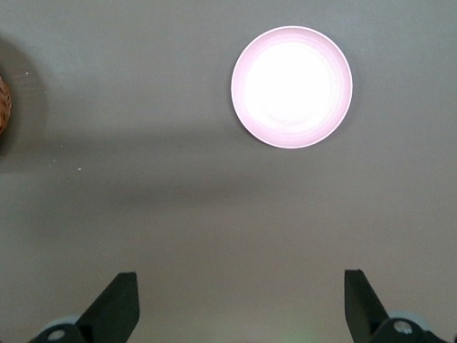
**how much do we shift the wrist sideways to center the fingers on the pink plate at (291, 89)
In cm, please. A rough figure will do.**
6 cm to the right.

**After going 30 cm forward, am I still short of the pink plate at (291, 89)? Yes or no?**
Yes.

